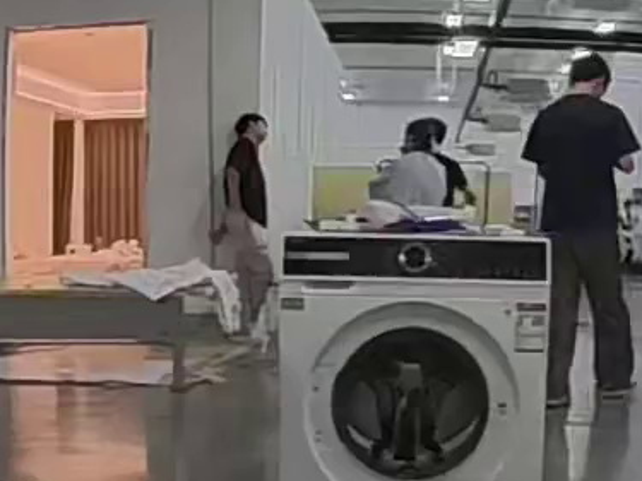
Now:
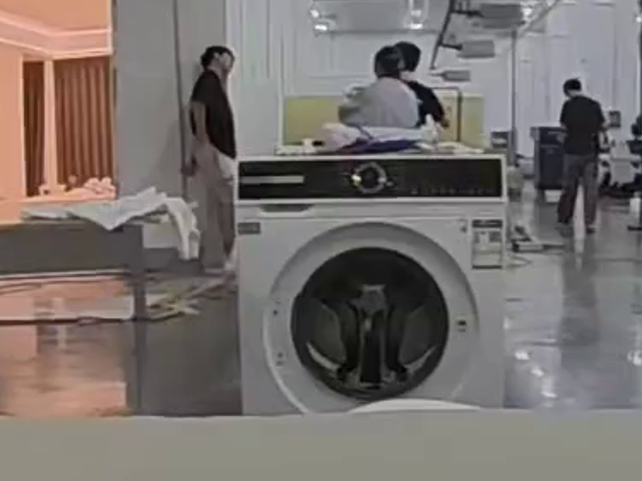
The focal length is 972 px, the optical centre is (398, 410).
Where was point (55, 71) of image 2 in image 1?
[86, 130]
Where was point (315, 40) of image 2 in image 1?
[344, 109]
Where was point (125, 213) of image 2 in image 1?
[169, 284]
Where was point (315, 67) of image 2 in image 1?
[344, 137]
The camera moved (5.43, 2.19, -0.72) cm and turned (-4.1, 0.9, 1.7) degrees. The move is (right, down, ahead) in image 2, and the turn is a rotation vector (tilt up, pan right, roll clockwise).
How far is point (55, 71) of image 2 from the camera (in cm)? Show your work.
In image 1: (86, 130)
Lens distortion: too large to triangulate
Estimated depth ≈ 683.6 cm
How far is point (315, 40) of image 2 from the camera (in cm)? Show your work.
In image 1: (344, 109)
Lens distortion: too large to triangulate
Estimated depth ≈ 744.8 cm
